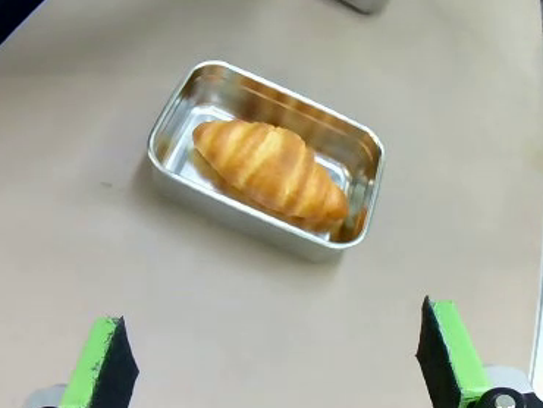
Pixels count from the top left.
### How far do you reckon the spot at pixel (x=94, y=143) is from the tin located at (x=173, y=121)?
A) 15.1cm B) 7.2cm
B

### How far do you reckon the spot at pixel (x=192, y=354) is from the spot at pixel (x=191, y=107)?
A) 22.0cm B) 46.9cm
A

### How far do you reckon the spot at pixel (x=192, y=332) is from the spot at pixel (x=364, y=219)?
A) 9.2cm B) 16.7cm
B

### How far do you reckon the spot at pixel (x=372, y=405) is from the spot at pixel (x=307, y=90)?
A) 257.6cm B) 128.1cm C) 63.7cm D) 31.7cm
D

